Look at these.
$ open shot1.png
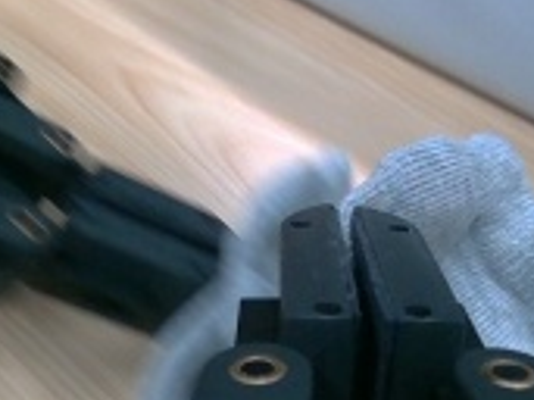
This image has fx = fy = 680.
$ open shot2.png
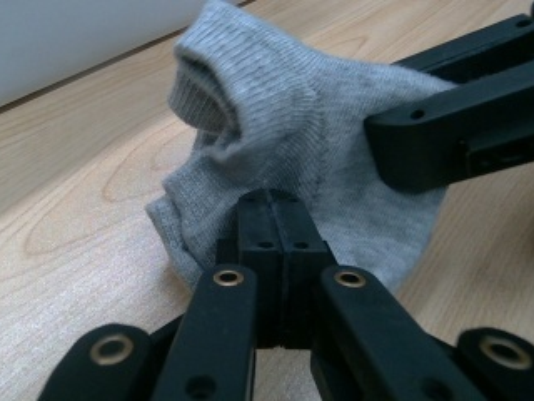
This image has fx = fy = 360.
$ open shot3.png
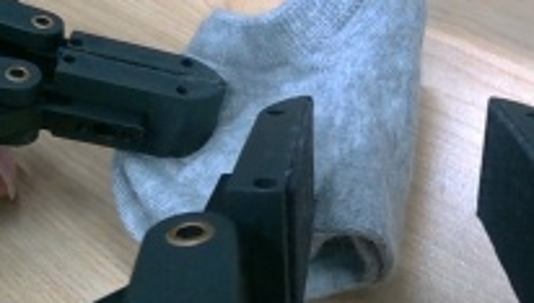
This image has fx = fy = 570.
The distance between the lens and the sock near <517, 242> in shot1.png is 0.122 m.
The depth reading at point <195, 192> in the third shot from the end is 0.196 m.
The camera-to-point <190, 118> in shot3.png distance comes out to 0.139 m.
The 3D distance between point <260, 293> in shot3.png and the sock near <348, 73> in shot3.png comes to 0.066 m.
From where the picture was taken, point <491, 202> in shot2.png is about 0.155 m away.
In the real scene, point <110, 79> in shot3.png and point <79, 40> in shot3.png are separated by 0.017 m, point to point.
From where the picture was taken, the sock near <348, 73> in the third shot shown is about 0.126 m away.
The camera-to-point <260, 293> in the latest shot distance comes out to 0.074 m.
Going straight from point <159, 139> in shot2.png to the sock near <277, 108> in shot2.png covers 0.080 m.
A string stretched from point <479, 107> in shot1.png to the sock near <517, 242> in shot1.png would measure 0.094 m.
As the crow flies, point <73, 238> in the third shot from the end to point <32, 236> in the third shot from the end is 0.009 m.
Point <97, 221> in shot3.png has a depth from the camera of 0.175 m.
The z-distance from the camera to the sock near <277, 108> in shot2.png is 0.076 m.
